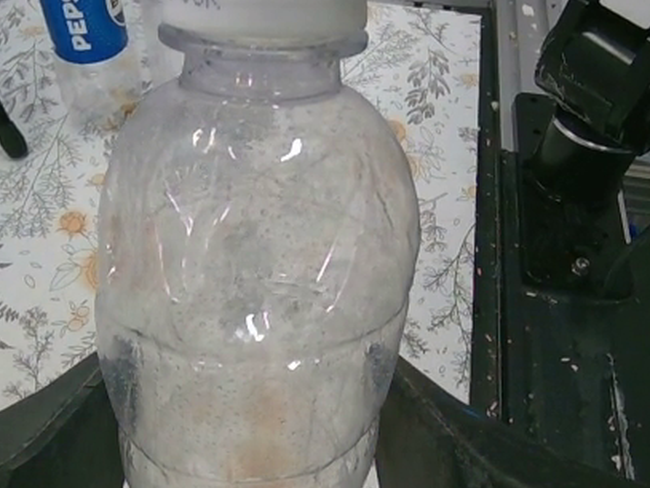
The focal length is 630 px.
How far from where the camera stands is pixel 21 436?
8.3cm

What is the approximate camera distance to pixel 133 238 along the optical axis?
9.8 cm

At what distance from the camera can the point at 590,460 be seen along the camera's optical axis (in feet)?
1.17

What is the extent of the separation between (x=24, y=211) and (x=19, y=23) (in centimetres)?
25.1

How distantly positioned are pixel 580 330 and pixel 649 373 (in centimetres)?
4.5

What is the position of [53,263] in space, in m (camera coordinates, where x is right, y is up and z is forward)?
(-0.184, -0.013, 0.407)

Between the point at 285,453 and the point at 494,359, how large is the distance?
12.38 inches

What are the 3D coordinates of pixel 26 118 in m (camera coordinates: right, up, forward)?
(-0.245, 0.103, 0.497)

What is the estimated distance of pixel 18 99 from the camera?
0.51 meters

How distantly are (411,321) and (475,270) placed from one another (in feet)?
0.21

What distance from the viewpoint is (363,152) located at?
0.333 ft

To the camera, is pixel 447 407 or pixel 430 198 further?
pixel 430 198

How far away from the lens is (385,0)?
0.70 metres

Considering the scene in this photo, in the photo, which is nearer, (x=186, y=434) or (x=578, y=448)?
(x=186, y=434)

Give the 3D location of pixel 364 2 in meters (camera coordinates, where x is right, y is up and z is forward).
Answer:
(0.006, 0.037, 0.101)

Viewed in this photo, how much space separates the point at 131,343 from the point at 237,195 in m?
0.03

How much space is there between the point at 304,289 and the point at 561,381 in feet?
1.10

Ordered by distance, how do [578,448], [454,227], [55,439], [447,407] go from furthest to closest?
[454,227]
[578,448]
[447,407]
[55,439]

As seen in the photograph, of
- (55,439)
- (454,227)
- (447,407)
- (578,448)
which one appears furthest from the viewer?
(454,227)

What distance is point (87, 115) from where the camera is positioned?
48.7 centimetres

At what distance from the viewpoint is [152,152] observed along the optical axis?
0.317 ft

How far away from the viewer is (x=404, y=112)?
53.6 centimetres
